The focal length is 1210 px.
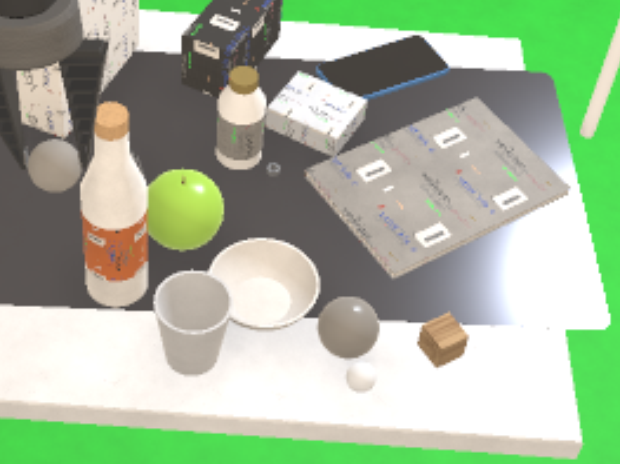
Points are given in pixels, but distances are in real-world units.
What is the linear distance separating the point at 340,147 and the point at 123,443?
2.522 ft

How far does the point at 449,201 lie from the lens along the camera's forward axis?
1.29 meters

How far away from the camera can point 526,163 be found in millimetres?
1340

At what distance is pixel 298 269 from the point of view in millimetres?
1202

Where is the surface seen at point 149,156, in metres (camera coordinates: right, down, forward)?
(-0.174, -0.082, 1.309)

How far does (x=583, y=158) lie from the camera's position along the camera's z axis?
7.858 feet

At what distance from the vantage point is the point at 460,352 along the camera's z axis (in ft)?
3.83

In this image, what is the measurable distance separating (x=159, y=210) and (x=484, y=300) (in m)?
0.34

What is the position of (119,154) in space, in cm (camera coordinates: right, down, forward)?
(-16.5, -6.7, 103.8)

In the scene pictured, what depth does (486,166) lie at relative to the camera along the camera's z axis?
1.33 m

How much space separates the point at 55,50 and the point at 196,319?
40.4 cm

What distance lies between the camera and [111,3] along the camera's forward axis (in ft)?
4.28

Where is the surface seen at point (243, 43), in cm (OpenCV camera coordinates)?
(-7.3, -21.0, 134.2)

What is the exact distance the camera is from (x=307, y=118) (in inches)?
52.18

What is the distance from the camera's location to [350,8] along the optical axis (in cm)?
263.8

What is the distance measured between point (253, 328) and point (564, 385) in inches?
11.80

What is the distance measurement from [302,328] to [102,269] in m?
0.20
